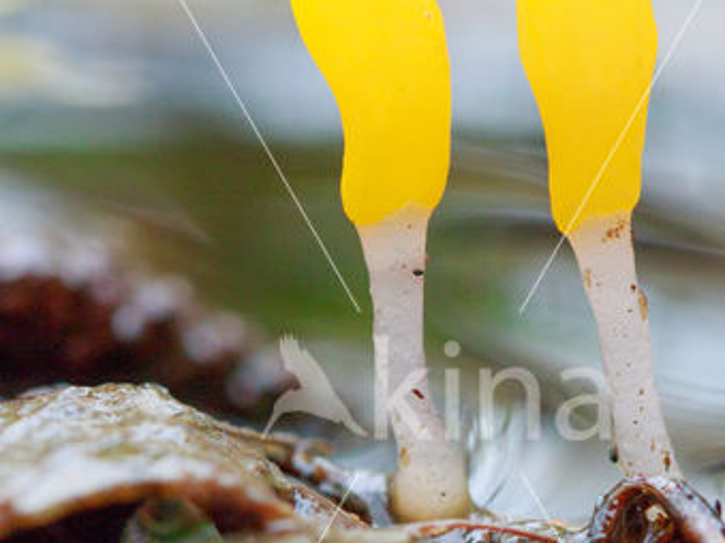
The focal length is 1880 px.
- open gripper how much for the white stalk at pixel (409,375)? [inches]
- 0.1 in.
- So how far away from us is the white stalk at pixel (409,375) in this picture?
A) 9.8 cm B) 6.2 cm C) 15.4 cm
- A) 9.8 cm
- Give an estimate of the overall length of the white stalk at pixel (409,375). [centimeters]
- 1.6 cm.
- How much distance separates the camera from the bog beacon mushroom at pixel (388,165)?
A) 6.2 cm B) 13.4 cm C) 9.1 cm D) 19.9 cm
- C) 9.1 cm
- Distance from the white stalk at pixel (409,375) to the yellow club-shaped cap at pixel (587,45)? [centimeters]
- 2.1 cm.
